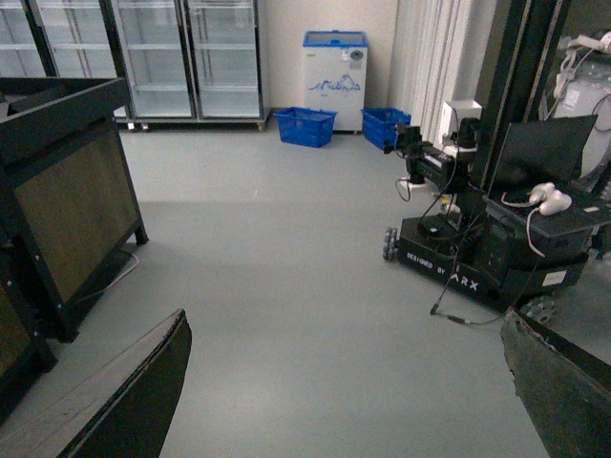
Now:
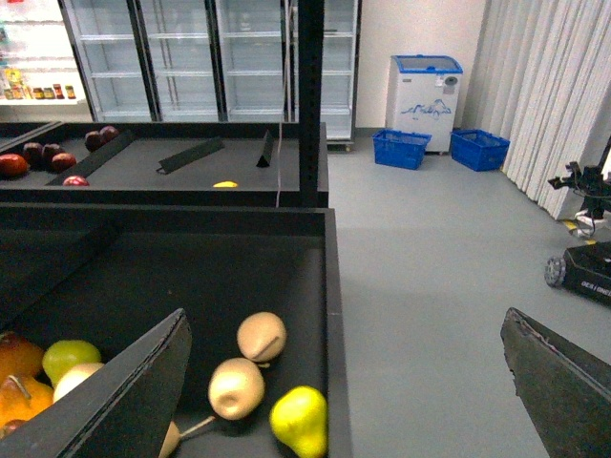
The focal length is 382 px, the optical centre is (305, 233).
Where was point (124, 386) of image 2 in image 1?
on the gripper
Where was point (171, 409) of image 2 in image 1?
on the gripper
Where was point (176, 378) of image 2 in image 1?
on the gripper
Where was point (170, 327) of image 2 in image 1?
on the gripper
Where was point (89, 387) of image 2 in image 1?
on the gripper
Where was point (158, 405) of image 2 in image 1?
on the gripper
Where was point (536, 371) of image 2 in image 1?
on the gripper
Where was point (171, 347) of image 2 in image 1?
on the gripper
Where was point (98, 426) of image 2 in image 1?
on the gripper
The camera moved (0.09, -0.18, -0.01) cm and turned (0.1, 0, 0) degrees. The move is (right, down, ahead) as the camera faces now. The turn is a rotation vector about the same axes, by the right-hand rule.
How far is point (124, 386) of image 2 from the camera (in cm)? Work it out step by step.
In image 1: it moves with the camera, so can't triangulate
Depth by eye ~ 7.3 cm
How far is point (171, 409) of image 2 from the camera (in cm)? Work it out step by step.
In image 1: it moves with the camera, so can't triangulate
Depth by eye ~ 8.9 cm
